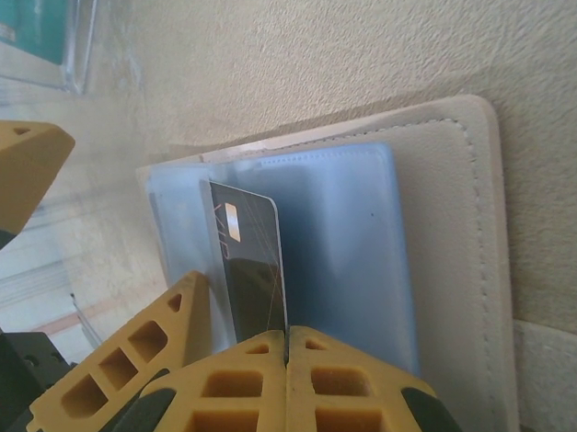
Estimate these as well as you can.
Input: Is the black credit card at x=245, y=259 or pixel x=153, y=130 the nearer one?
Output: the black credit card at x=245, y=259
Input: which is nearer, pixel x=310, y=58 or pixel x=213, y=271
Output: pixel x=310, y=58
Input: Who is nearer to the camera, pixel x=22, y=135 or pixel x=328, y=143?
Output: pixel x=328, y=143
Input: So how far is pixel x=213, y=271 from pixel x=439, y=330? Answer in centimetres.
Output: 8.3 centimeters
